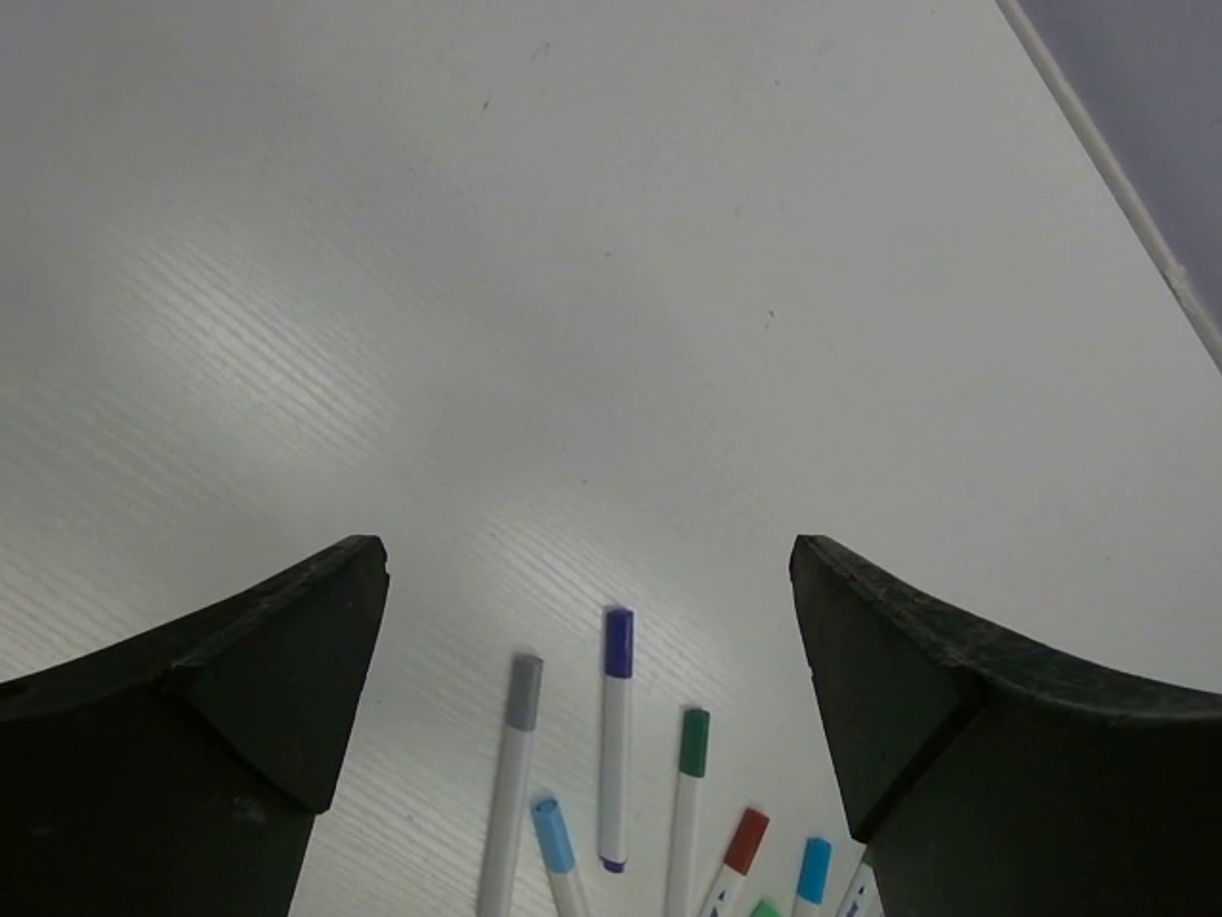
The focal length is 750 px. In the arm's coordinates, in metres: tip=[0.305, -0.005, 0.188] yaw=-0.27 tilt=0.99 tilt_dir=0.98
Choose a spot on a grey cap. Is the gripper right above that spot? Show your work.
Grey cap: pixel (527, 667)
Spot straight below the gripper: (415, 520)
Gap right in the image: about 0.049 m
Gap up in the image: about -0.065 m
Image right, in the arm's axes = (cos(yaw), sin(yaw)) = (cos(-0.27), sin(-0.27)) = (0.964, -0.267)
Image up, in the arm's axes = (-sin(yaw), cos(yaw)) = (0.267, 0.964)
Move = gap right * image right + gap up * image up = 0.049 * (0.964, -0.267) + (-0.065) * (0.267, 0.964) = (0.030, -0.076) m
Target = tip + move = (0.305, -0.005) + (0.030, -0.076) = (0.335, -0.081) m
Length of the move = sqrt(0.030^2 + (-0.076)^2) = 0.082 m
Lined up (within 0.02 m)? 0.082 >= 0.02, so no
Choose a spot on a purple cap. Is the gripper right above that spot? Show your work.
Purple cap: pixel (617, 635)
Spot straight below the gripper: (415, 520)
Gap right in the image: about 0.092 m
Gap up in the image: about -0.054 m
Image right, in the arm's axes = (cos(yaw), sin(yaw)) = (cos(-0.27), sin(-0.27)) = (0.964, -0.267)
Image up, in the arm's axes = (-sin(yaw), cos(yaw)) = (0.267, 0.964)
Move = gap right * image right + gap up * image up = 0.092 * (0.964, -0.267) + (-0.054) * (0.267, 0.964) = (0.074, -0.077) m
Target = tip + move = (0.305, -0.005) + (0.074, -0.077) = (0.379, -0.082) m
Length of the move = sqrt(0.074^2 + (-0.077)^2) = 0.107 m
Lined up (within 0.02 m)? 0.107 >= 0.02, so no
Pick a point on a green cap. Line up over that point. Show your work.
Green cap: pixel (694, 749)
Spot straight below the gripper: (415, 520)
Gap right in the image: about 0.133 m
Gap up in the image: about -0.115 m
Image right, in the arm's axes = (cos(yaw), sin(yaw)) = (cos(-0.27), sin(-0.27)) = (0.964, -0.267)
Image up, in the arm's axes = (-sin(yaw), cos(yaw)) = (0.267, 0.964)
Move = gap right * image right + gap up * image up = 0.133 * (0.964, -0.267) + (-0.115) * (0.267, 0.964) = (0.098, -0.146) m
Target = tip + move = (0.305, -0.005) + (0.098, -0.146) = (0.403, -0.151) m
Length of the move = sqrt(0.098^2 + (-0.146)^2) = 0.176 m
Lined up before the move (within 0.02 m)? 0.176 >= 0.02, so no
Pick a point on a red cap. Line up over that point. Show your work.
Red cap: pixel (749, 835)
Spot straight below the gripper: (415, 520)
Gap right in the image: about 0.168 m
Gap up in the image: about -0.164 m
Image right, in the arm's axes = (cos(yaw), sin(yaw)) = (cos(-0.27), sin(-0.27)) = (0.964, -0.267)
Image up, in the arm's axes = (-sin(yaw), cos(yaw)) = (0.267, 0.964)
Move = gap right * image right + gap up * image up = 0.168 * (0.964, -0.267) + (-0.164) * (0.267, 0.964) = (0.118, -0.203) m
Target = tip + move = (0.305, -0.005) + (0.118, -0.203) = (0.423, -0.208) m
Length of the move = sqrt(0.118^2 + (-0.203)^2) = 0.235 m
Lined up before the move (within 0.02 m)? 0.235 >= 0.02, so no
